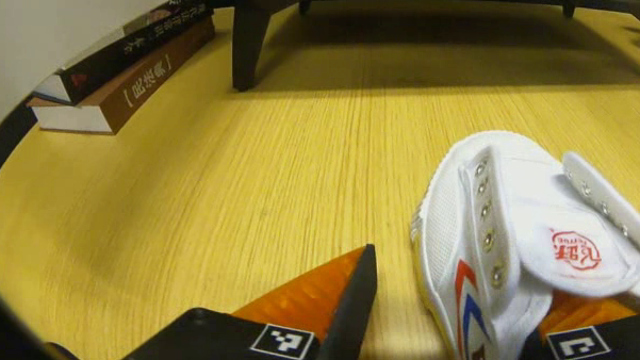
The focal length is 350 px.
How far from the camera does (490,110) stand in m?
0.242

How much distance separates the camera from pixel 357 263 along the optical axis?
5.87 inches

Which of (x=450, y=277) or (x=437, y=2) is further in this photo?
(x=437, y=2)

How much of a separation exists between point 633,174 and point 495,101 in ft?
0.444

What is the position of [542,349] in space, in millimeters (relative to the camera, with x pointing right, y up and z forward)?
(52, -58, 69)

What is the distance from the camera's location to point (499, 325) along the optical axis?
91mm

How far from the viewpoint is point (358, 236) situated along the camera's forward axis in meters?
0.190

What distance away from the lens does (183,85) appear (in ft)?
1.143

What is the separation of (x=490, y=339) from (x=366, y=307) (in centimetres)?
5.7

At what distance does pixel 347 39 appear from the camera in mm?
374

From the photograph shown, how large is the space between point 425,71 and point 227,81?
0.207 m

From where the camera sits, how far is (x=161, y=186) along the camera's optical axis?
244 millimetres

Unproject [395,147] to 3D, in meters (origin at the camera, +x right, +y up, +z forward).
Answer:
(0.053, 0.026, 0.235)

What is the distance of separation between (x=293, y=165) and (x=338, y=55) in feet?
0.588

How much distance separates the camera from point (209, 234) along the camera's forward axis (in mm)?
208

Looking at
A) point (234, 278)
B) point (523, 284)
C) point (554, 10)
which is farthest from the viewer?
point (554, 10)

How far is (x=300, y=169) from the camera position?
0.235 meters

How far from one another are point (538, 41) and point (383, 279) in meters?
0.370

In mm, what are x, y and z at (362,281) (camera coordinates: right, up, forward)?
(15, -50, 141)

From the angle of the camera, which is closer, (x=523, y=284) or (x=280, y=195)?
(x=523, y=284)

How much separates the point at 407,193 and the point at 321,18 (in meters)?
0.359

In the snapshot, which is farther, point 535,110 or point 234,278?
point 535,110

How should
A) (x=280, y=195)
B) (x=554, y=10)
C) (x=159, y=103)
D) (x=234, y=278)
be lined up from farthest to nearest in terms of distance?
(x=554, y=10), (x=159, y=103), (x=280, y=195), (x=234, y=278)
